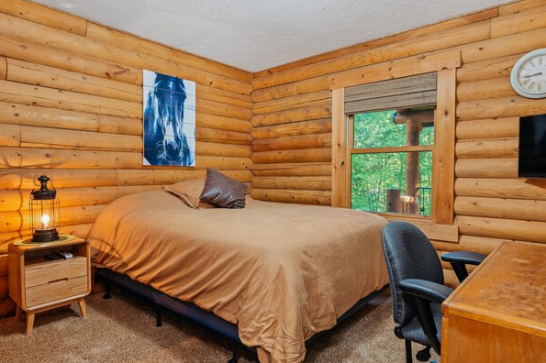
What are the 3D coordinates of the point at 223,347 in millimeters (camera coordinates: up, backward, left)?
(-1160, -2315, 346)

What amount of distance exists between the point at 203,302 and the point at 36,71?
8.42 feet

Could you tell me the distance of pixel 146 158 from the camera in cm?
376

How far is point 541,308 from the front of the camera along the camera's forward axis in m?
1.04

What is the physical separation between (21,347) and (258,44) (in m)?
3.61

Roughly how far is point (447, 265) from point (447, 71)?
194 centimetres

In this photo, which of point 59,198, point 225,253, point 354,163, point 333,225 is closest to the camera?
point 225,253

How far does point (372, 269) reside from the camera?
104 inches

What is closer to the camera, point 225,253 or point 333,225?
point 225,253

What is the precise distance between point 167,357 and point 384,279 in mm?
1806

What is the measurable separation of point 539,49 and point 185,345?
3.73 metres

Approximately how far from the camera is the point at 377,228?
113 inches

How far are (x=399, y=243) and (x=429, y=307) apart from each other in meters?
0.35

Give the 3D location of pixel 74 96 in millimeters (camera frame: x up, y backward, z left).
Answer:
(823, -3210, 1923)

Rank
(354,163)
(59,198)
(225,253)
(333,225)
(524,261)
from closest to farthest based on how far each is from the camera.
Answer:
(524,261) < (225,253) < (333,225) < (59,198) < (354,163)

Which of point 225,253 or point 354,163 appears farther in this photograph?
point 354,163

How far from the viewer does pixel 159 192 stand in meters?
3.49

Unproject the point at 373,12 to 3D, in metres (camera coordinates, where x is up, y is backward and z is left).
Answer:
(1.62, -3.20, -0.95)

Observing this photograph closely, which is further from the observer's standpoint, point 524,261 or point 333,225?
point 333,225

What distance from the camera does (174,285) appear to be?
93.7 inches

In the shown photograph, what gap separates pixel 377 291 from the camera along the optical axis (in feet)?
8.99

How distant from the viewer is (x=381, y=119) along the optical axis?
395 cm

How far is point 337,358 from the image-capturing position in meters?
2.16
